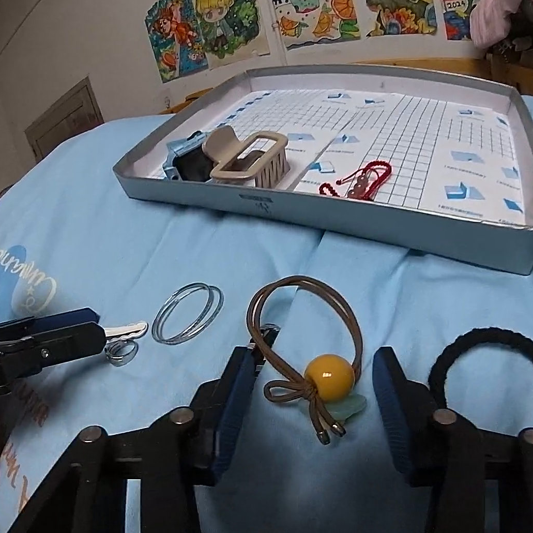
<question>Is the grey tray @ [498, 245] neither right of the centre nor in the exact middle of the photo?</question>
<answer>No.</answer>
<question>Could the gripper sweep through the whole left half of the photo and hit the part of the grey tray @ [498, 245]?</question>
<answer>No.</answer>
